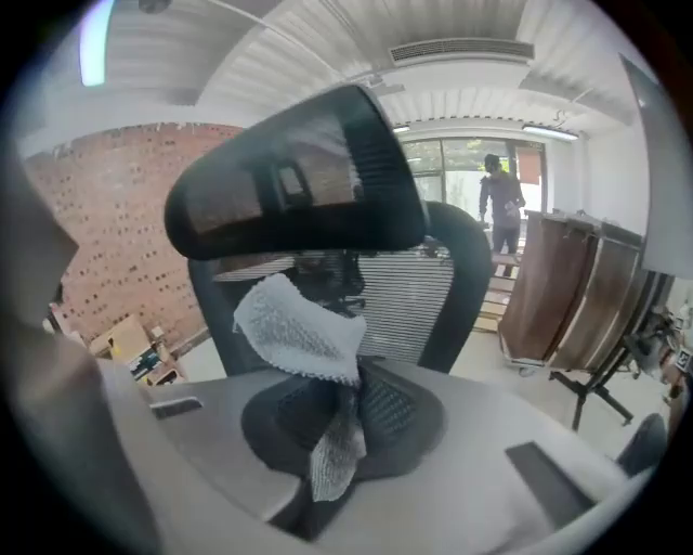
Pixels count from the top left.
The depth of the spot at column 242, row 160 is 0.154 m.
From the lens, the spot at column 212, row 188 is about 0.171 m away.
Between the spot at column 285, row 151 and the spot at column 458, row 155, the one closer to the camera is the spot at column 285, row 151.
The estimated depth of the spot at column 412, row 149 from the camera is 2.933 m.
As far as I can tell, the spot at column 233, row 183 is 0.166 m from the camera.
The camera is separated from the spot at column 211, row 331 by 0.272 m.
The segment joining the spot at column 233, row 183 and the spot at column 412, row 149 has a length of 4.157 m.
